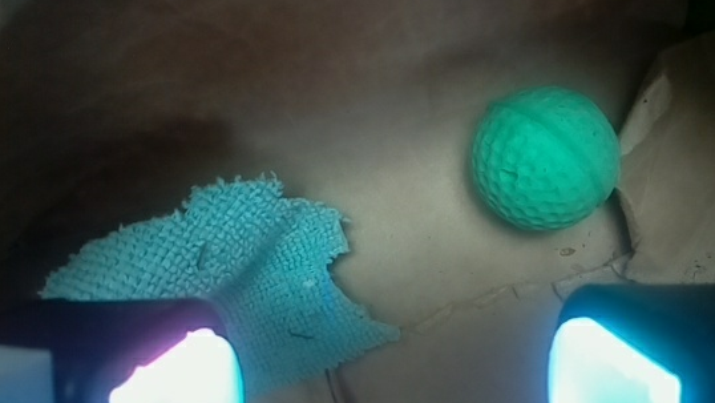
Query: what depth is the green ball at
(in m) Roughly is fine.
Result: 0.11 m
Query: distance camera the teal woven cloth
(in m) Roughly is fine.
Result: 0.12 m
Query: Does the green ball have a width larger than 0.02 m? Write 1 for yes and 0 for no.
Result: 1
